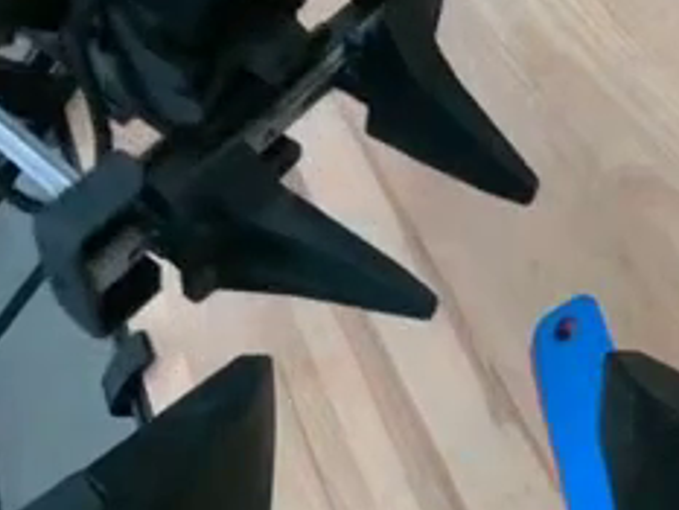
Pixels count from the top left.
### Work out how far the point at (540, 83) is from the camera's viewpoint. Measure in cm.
It's about 44.6 cm away.

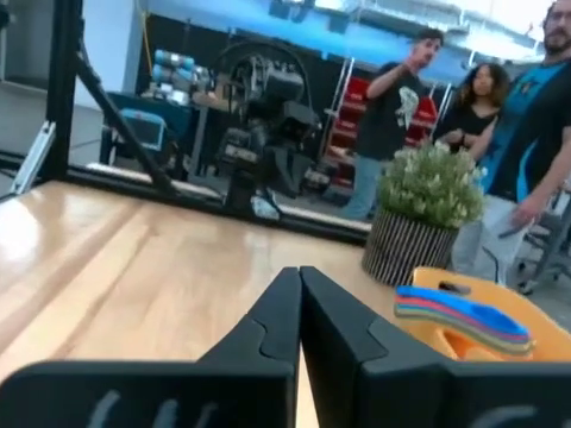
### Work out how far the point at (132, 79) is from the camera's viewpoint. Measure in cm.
It's about 487.0 cm away.

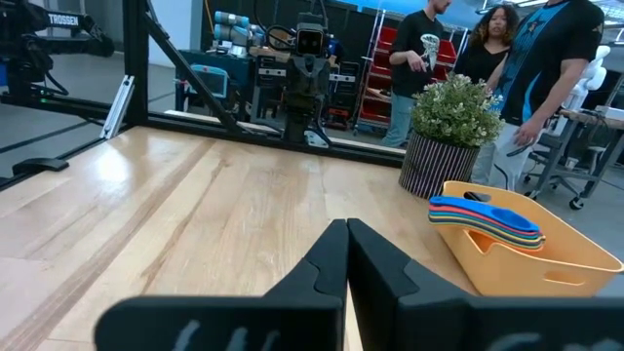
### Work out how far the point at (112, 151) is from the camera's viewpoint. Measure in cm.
It's about 55.7 cm away.

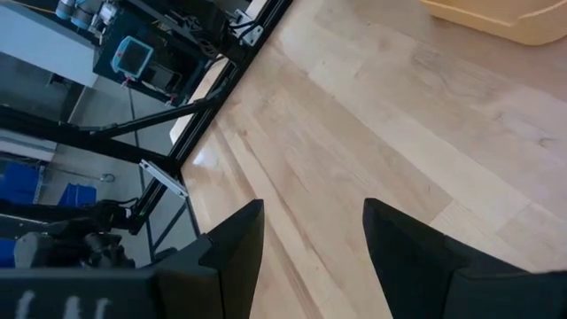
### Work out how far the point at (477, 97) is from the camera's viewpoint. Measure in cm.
It's about 34.1 cm away.

